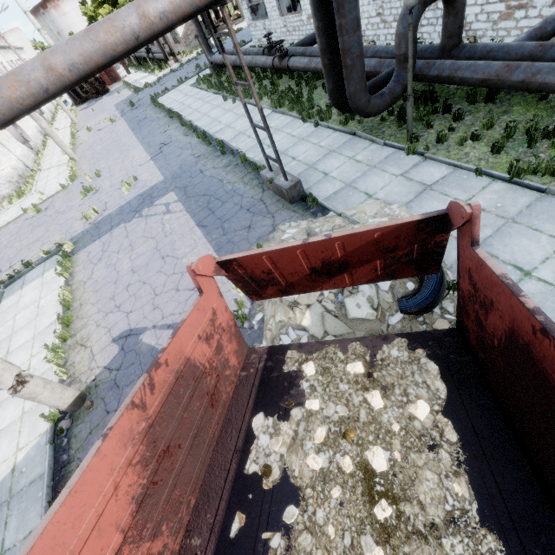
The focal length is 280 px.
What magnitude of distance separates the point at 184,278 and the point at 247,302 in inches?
102

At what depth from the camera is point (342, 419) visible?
117 inches

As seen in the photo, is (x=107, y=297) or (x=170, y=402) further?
(x=107, y=297)

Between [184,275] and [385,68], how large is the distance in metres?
10.0

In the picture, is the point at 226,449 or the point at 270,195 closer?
the point at 226,449

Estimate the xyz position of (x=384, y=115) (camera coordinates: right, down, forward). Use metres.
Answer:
(3.91, -5.90, 10.12)

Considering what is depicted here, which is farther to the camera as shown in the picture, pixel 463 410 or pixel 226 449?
pixel 226 449

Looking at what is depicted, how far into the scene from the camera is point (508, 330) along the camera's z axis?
2.18 meters

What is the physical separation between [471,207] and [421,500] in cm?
250

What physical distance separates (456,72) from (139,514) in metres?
11.5

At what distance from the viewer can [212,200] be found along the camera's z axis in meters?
10.7

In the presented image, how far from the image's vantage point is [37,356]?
8578 millimetres

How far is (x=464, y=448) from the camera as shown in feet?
8.09

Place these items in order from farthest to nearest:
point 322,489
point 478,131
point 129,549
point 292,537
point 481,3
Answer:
point 481,3 → point 478,131 → point 322,489 → point 292,537 → point 129,549

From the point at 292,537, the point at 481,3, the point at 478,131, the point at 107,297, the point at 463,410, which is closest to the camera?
the point at 292,537

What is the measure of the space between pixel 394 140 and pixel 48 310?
1322cm

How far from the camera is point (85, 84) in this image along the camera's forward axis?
42.8 meters

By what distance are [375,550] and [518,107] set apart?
35.6 ft

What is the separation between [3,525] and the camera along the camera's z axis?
5.62 m

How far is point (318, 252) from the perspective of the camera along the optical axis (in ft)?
11.9

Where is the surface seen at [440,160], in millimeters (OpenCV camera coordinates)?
(4433, -3180, 7566)

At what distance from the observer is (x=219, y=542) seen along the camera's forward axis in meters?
2.43

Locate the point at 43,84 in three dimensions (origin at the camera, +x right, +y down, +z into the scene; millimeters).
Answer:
(-4050, -3343, 4809)
